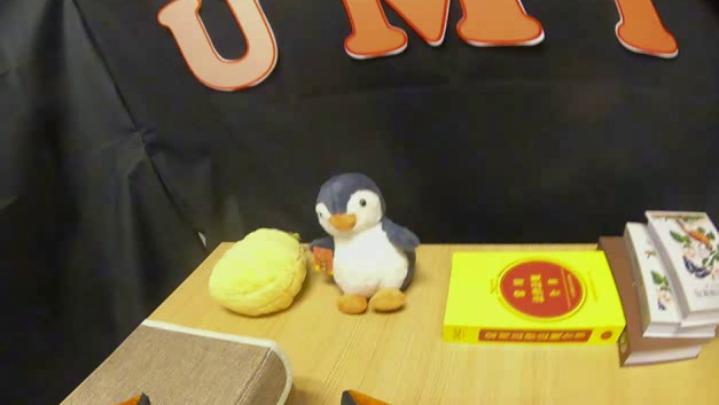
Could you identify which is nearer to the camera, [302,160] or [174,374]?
[174,374]

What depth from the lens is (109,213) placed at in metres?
0.893

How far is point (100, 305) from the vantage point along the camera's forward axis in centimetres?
86.8

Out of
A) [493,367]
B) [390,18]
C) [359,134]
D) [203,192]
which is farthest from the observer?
[203,192]

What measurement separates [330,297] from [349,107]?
1.408ft

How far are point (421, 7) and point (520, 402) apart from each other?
27.14 inches

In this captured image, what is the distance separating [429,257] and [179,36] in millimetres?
833

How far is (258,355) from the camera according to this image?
0.300 meters

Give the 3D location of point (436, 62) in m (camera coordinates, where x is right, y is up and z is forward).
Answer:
(0.156, 0.288, 0.637)

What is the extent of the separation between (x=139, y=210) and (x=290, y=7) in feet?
2.463

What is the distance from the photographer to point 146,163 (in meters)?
0.972

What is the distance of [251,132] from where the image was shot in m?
0.885

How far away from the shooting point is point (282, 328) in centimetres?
56.1

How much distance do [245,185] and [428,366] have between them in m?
0.738

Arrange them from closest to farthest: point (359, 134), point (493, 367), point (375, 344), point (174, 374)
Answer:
point (174, 374) < point (493, 367) < point (375, 344) < point (359, 134)

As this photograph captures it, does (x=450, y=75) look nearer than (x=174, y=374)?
No

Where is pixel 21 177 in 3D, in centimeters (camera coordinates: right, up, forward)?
(-88.2, 11.5, 70.8)

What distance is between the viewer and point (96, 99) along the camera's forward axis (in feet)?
2.914

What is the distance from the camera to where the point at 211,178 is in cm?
102.3

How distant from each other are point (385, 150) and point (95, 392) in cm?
68.8

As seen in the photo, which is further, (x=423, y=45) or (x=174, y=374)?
(x=423, y=45)

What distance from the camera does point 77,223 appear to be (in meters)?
0.852

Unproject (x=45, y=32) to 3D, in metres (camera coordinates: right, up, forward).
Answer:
(-0.900, 0.683, 0.766)
